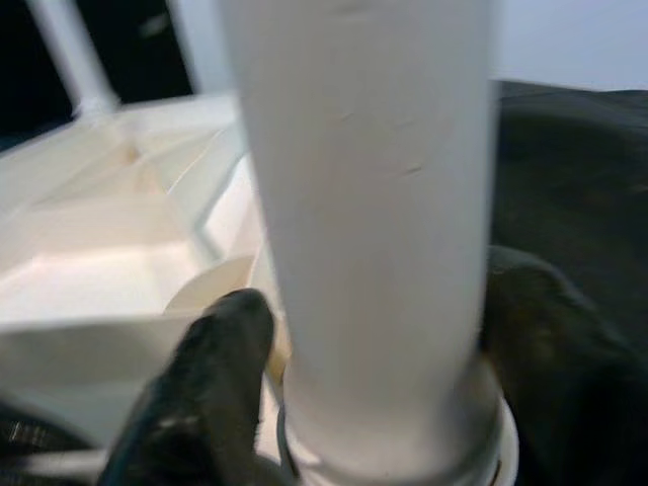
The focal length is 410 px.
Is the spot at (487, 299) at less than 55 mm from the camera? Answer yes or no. no
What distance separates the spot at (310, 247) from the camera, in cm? 6.4 cm
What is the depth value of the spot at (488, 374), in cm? 8.0 cm
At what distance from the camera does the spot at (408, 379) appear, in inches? 2.9 in
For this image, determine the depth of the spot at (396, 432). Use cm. 7.7 cm
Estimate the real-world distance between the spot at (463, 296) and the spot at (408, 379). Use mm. 18 mm
